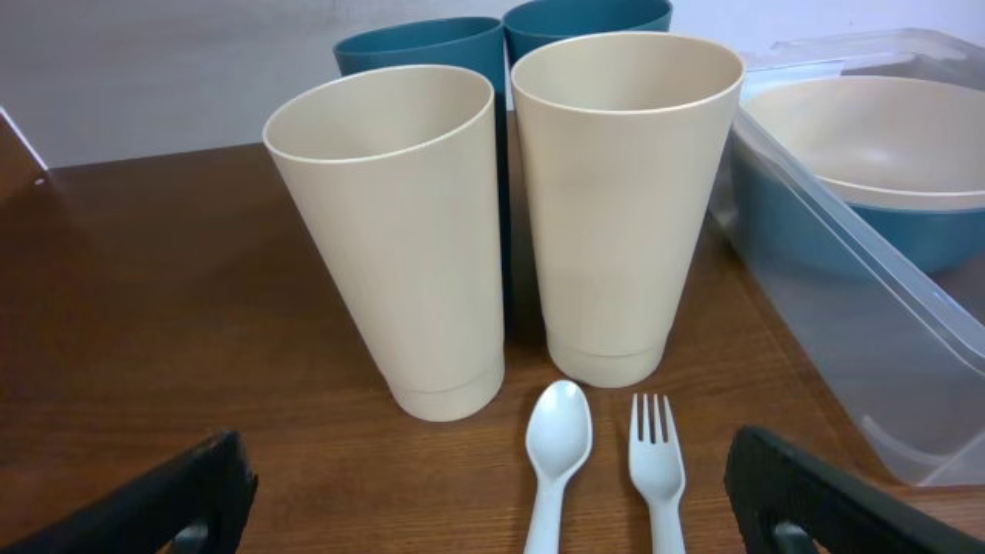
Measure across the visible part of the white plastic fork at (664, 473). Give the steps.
True size ≈ 2.4 cm
Opposite edges: (631, 473), (684, 473)
Size in pixels = 684 - 631 = 53 px
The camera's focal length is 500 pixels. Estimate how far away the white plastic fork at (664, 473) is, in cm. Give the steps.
Distance from the camera = focal length · true size / size in pixels = 500 · 2.4 / 53 = 22.6 cm
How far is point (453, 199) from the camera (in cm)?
18.3
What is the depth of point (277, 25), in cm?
53.5
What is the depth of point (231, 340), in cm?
34.7
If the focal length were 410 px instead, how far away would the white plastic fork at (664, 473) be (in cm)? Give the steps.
Distance from the camera = focal length · true size / size in pixels = 410 · 2.4 / 53 = 18.6 cm
